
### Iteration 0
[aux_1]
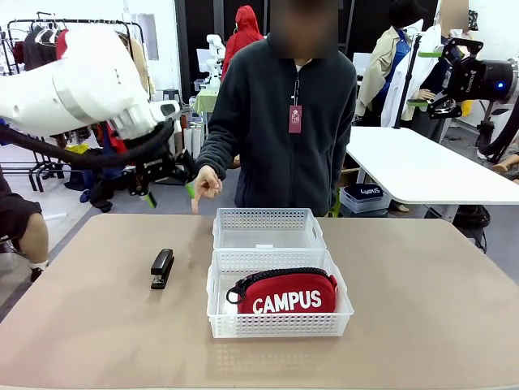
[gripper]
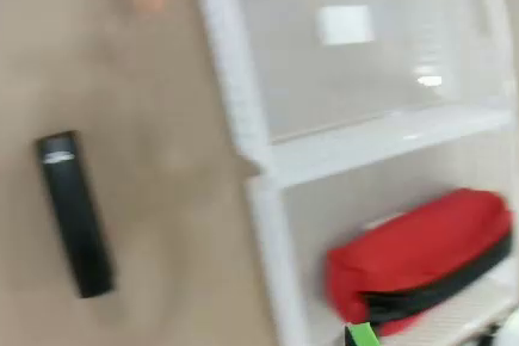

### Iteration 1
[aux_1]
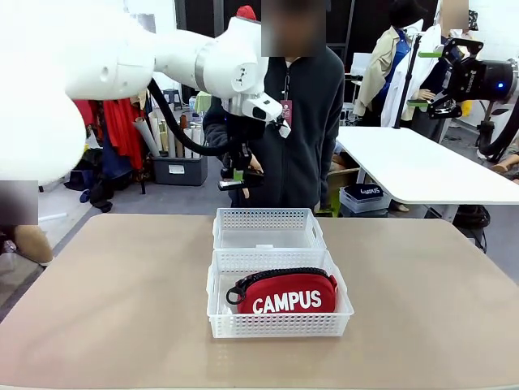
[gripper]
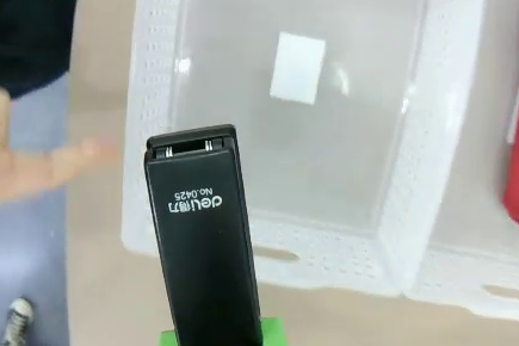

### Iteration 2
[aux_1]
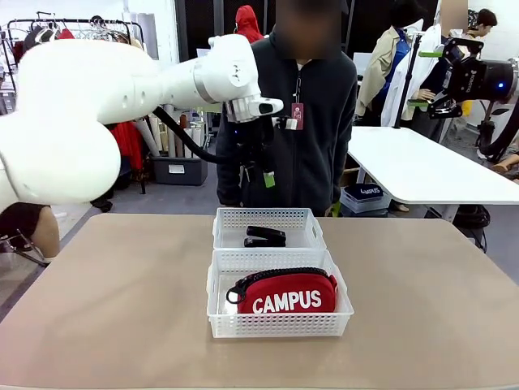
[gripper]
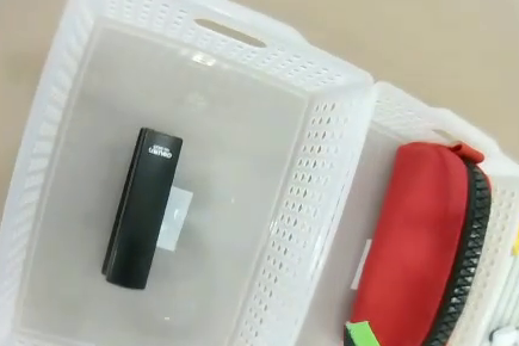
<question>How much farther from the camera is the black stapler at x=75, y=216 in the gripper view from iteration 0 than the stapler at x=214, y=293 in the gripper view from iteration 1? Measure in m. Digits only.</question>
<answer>0.147</answer>
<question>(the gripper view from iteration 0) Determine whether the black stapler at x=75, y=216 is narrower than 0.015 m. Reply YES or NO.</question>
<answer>NO</answer>
